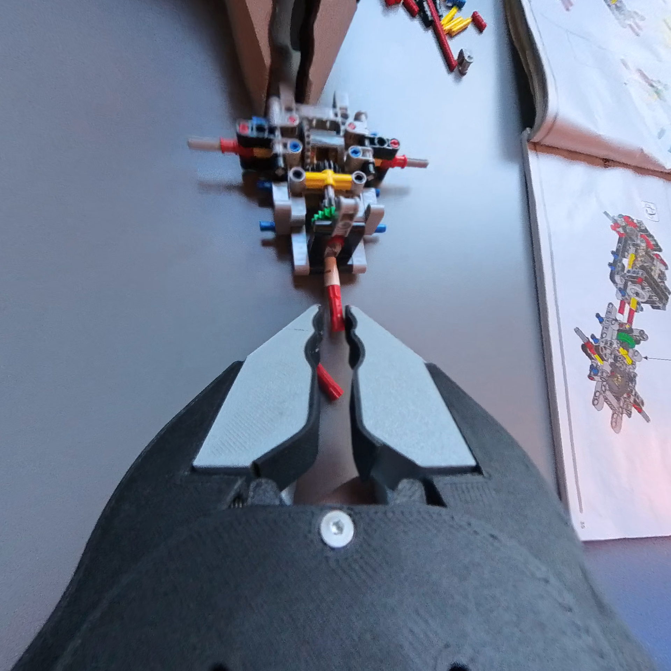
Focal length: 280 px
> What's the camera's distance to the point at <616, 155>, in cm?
approximately 21.1 cm
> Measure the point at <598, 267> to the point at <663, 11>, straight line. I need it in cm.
approximately 30.3 cm
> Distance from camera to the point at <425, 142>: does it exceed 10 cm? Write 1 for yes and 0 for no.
1
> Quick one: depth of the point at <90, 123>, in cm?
approximately 15.1 cm
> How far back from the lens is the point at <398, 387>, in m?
approximately 0.086 m
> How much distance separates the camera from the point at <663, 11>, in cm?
approximately 26.9 cm
